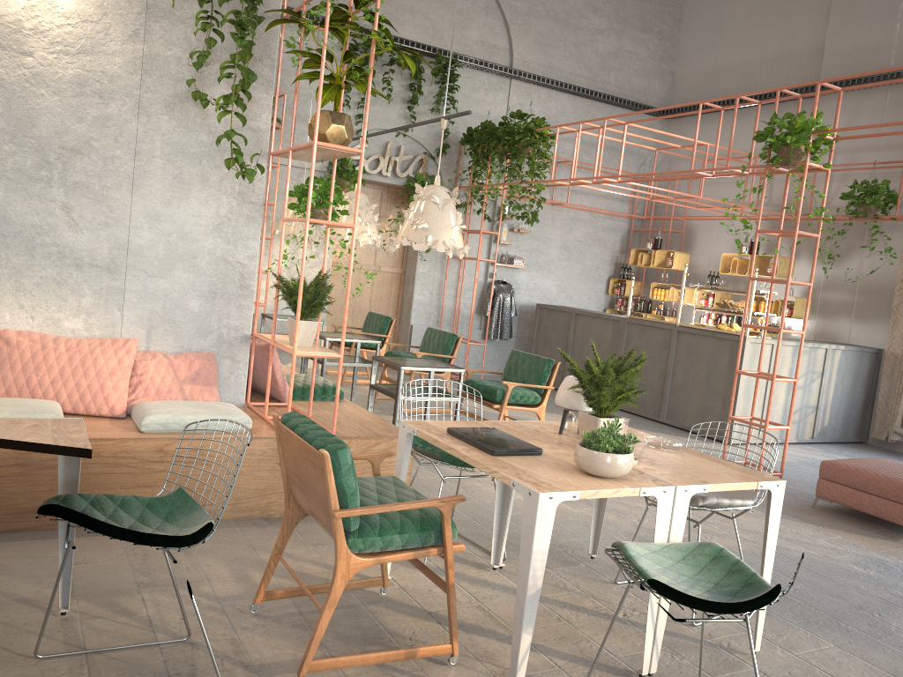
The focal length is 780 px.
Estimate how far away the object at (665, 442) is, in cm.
399.8
